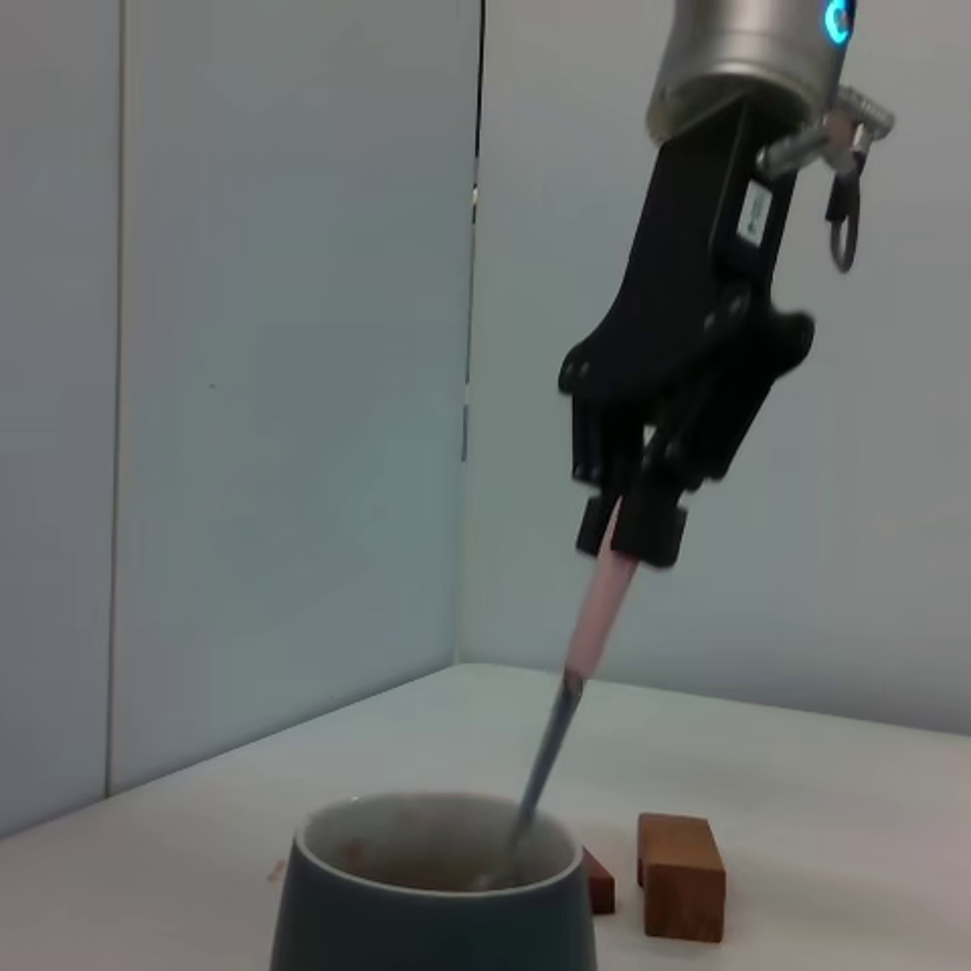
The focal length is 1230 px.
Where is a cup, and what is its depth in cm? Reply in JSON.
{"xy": [387, 868], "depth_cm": 36.4}
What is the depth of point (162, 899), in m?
0.512
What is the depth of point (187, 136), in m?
0.663
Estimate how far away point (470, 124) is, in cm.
95.8
